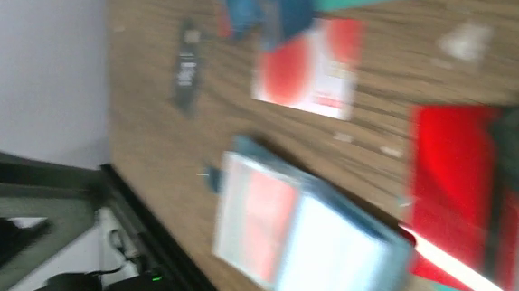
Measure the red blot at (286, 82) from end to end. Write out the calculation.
True span ≈ 3.8 cm
Opposite edges: (283, 45), (289, 104)
Apparent span = √((289 - 283)² + (104 - 45)²) = 59 px
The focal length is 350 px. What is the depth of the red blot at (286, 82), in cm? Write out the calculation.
Depth = focal length × true span / apparent span = 350 × 3.8 / 59 = 22.5 cm
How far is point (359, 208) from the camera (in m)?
0.20
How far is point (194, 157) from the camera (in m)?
0.35
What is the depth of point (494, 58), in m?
0.14
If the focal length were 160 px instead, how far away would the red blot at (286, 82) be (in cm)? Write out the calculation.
Depth = focal length × true span / apparent span = 160 × 3.8 / 59 = 10.3 cm
